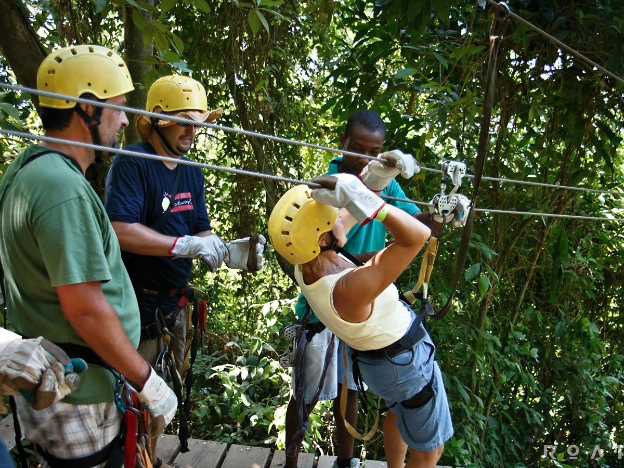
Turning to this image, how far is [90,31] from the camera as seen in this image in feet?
13.9

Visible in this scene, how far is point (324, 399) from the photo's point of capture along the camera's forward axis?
9.62 feet

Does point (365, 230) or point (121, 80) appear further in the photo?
point (365, 230)

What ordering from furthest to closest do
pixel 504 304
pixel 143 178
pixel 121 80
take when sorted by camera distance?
pixel 504 304 > pixel 143 178 > pixel 121 80

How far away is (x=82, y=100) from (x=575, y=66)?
3.19 meters

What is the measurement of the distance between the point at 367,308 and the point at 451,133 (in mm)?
1618

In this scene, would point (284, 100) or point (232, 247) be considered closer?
point (232, 247)

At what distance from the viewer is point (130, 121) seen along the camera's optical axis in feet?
12.3

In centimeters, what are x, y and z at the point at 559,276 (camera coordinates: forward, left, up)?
(433, -174, -30)

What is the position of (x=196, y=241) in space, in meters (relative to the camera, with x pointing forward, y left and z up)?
(2.39, 0.44, -0.03)

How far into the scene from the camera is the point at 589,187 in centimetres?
433

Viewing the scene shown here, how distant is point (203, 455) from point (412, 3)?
236 cm

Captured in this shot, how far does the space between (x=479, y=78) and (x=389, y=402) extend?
218cm

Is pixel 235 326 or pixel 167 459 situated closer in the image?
pixel 167 459

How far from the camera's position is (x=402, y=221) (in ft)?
6.55

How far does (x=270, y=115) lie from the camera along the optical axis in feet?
16.4

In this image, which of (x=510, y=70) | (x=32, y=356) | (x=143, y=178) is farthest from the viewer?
(x=510, y=70)

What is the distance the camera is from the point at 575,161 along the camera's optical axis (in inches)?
158

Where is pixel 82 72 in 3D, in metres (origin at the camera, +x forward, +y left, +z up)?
(1.83, 0.66, 0.47)

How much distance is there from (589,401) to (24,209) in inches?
191

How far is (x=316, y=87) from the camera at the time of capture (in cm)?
532

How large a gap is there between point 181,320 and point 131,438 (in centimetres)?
92

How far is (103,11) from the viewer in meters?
3.04
